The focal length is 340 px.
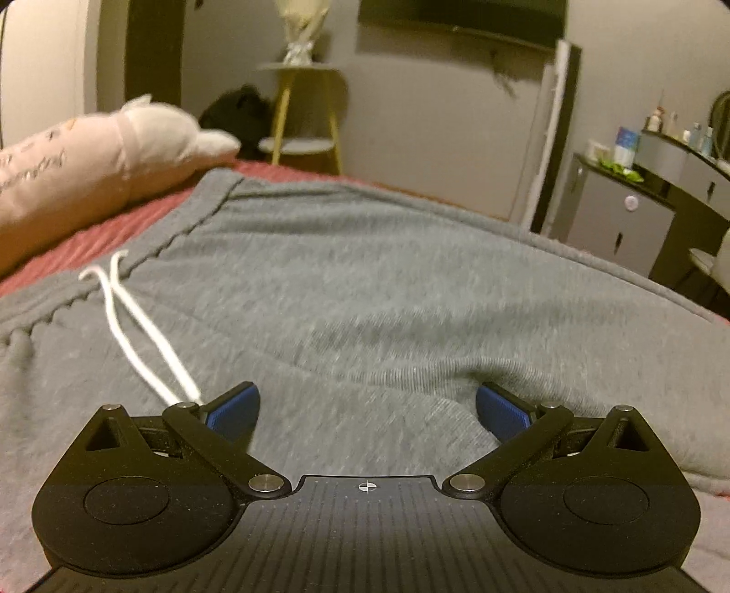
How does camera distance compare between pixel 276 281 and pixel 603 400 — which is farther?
pixel 276 281

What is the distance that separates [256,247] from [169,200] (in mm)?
185

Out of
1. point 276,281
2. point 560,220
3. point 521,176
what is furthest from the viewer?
point 521,176

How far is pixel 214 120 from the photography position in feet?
5.06

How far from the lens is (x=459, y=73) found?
1368mm

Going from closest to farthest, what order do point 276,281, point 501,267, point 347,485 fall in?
point 347,485
point 276,281
point 501,267

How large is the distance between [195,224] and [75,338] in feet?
0.52

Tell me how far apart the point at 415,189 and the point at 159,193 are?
5.201 feet

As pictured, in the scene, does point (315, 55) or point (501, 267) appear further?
point (315, 55)

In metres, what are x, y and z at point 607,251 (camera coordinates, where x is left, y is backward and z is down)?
(-0.948, -1.089, -0.225)

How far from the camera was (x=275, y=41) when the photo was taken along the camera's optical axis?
5.152 ft

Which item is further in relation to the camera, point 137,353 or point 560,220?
point 560,220

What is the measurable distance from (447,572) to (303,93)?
2.10 metres

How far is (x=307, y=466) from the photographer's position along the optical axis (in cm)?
13.6

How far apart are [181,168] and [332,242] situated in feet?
0.82

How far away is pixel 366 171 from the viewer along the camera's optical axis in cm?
182.8

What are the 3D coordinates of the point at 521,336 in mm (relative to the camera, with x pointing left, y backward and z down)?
(-105, -213, 18)

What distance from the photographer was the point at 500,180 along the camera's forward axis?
5.151 feet

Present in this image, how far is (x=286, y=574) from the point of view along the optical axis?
0.04m

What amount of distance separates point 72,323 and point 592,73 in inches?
72.20

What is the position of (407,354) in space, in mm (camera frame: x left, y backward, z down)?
(-24, -186, 24)

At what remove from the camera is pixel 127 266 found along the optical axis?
0.767 ft

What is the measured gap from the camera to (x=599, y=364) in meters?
0.19
